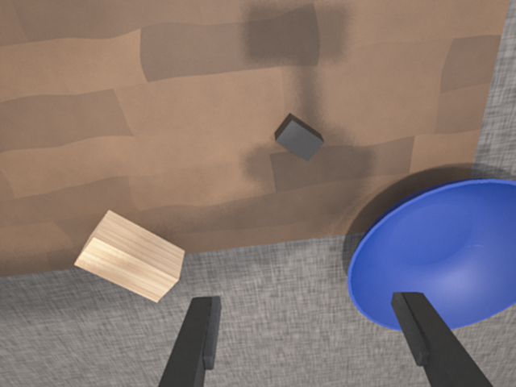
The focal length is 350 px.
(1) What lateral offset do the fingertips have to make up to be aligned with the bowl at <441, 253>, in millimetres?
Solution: Right 174 mm.
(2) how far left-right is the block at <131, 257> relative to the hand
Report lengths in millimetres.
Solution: Left 125 mm.
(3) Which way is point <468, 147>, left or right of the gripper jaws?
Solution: Right.
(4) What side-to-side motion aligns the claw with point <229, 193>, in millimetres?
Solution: Left 42 mm.
